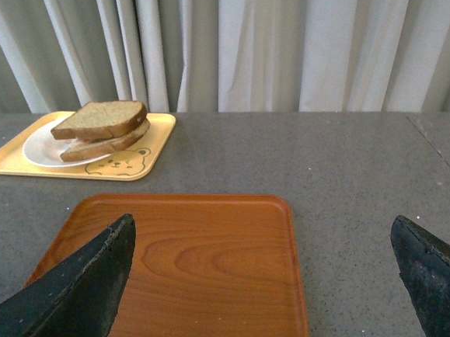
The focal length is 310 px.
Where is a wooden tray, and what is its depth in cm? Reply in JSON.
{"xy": [214, 270], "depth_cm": 35.9}
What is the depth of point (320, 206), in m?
0.448
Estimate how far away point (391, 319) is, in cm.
31.3
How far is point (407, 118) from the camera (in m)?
0.677
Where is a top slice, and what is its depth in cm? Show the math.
Pixel: (100, 119)
Endpoints: (61, 122), (145, 118)
Size in the image = √((145 − 61)² + (122 − 118)²) = 84 px
Physical size ≈ 15.0 cm
Distance = focal length × physical size / size in the image = 310 × 15.0 / 84 = 55.4 cm
